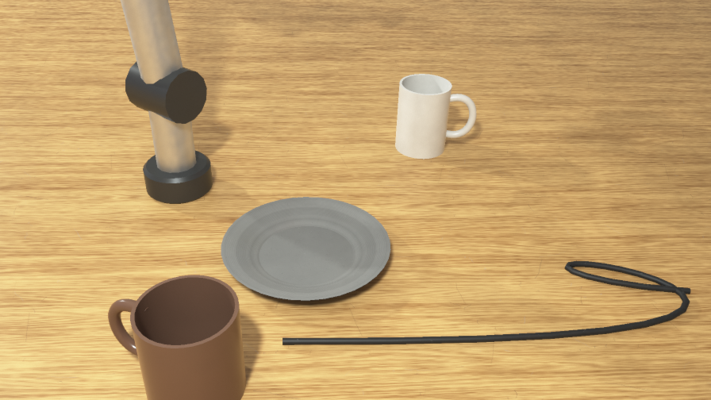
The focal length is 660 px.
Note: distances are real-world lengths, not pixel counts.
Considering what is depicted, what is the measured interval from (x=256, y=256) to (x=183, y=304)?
14.8cm

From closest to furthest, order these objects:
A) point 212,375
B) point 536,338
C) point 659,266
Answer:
point 212,375, point 536,338, point 659,266

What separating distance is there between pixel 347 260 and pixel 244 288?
110mm

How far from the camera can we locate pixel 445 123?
0.863 metres

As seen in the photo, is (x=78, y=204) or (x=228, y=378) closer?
(x=228, y=378)

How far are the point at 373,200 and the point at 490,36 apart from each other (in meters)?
0.633

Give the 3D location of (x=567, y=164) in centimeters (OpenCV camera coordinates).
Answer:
(28.0, -4.7, 87.3)

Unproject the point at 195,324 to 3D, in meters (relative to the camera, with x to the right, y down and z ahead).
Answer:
(-0.135, 0.105, 0.560)

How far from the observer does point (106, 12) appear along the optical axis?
52.51 inches

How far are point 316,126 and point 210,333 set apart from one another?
1.450ft

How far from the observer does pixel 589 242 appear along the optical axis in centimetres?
73.1

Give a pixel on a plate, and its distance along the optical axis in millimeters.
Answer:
(305, 248), 700 millimeters

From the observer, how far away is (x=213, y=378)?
496 mm

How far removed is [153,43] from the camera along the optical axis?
67.0 cm

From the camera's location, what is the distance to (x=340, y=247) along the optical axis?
70.4cm

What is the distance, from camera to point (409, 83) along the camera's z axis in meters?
0.878

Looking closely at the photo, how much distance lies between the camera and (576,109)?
39.92 inches

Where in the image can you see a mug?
[181, 324]

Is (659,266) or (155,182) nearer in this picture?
(659,266)
